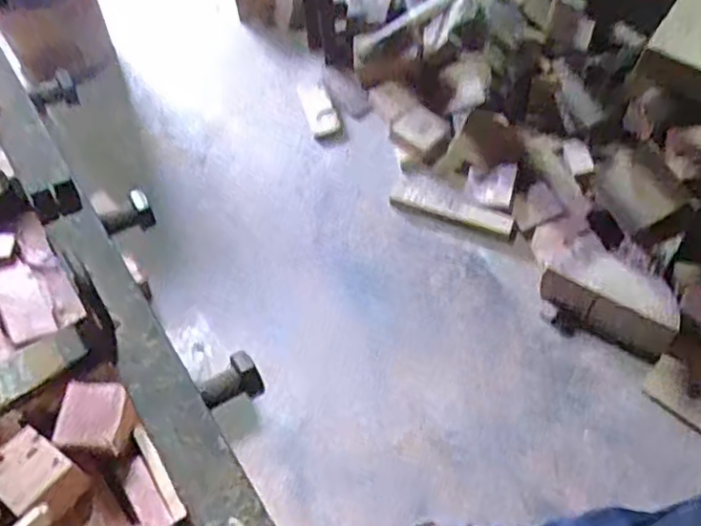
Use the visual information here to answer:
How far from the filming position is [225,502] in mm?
541

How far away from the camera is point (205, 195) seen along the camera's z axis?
1.71m

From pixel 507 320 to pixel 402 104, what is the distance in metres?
0.62

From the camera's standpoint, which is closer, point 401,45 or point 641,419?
point 641,419

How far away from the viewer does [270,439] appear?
135.0 cm

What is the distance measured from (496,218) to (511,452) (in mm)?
535

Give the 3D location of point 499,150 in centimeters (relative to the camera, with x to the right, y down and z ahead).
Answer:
(37.2, -27.9, 169.9)

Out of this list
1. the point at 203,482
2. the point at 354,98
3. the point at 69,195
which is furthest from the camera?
the point at 354,98

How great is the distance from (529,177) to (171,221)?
0.87m

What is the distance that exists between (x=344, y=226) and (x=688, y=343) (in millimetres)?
804

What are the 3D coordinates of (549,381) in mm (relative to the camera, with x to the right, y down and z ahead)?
(420, 249, 1442)

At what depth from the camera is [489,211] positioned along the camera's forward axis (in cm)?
159.5

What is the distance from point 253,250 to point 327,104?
44.1 cm

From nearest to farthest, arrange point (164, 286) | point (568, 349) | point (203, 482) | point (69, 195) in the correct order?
1. point (203, 482)
2. point (69, 195)
3. point (568, 349)
4. point (164, 286)

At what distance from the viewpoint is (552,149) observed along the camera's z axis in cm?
168.1

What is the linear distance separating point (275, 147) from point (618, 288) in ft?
2.90

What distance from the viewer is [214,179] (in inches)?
67.67

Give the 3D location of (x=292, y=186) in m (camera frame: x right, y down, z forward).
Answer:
(-0.145, -0.193, 1.711)

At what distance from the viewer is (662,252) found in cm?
152.2

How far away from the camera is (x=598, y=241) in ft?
4.80

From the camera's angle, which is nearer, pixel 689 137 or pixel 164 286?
pixel 689 137

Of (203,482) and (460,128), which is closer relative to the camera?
(203,482)

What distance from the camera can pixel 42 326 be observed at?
4.518 feet
